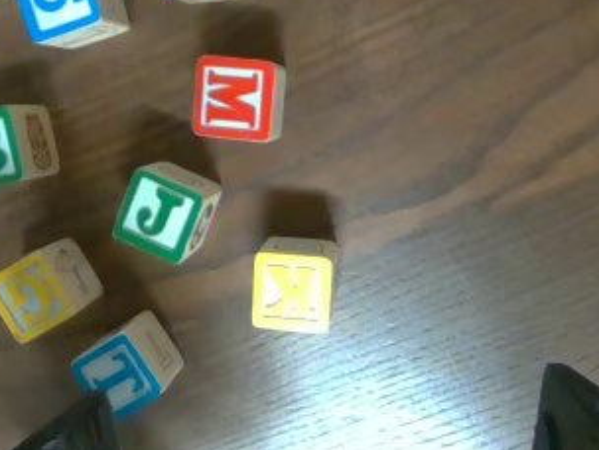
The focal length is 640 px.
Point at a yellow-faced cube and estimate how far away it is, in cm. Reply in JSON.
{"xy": [296, 261], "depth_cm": 24.7}
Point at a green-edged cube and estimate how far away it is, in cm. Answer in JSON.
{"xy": [2, 145], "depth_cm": 25.4}
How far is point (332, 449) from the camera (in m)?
0.289
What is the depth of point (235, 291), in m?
0.284
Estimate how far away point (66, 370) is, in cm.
29.8
